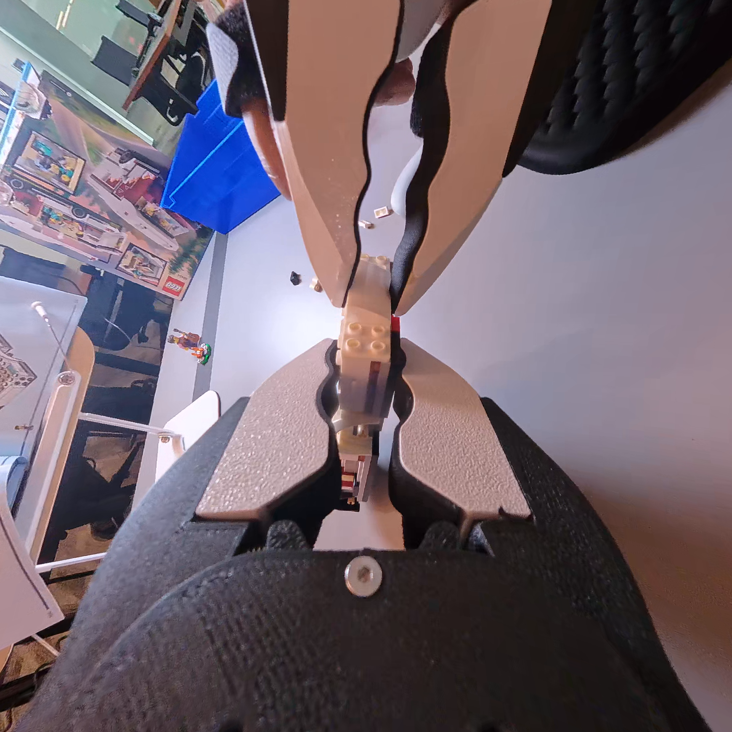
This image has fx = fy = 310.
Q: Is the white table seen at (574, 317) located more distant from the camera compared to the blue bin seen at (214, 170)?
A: No
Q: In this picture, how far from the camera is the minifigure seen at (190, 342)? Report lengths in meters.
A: 0.506
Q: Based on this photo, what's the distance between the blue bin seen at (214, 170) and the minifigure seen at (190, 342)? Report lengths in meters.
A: 0.259
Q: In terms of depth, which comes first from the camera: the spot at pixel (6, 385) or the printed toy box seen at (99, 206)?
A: spot at pixel (6, 385)
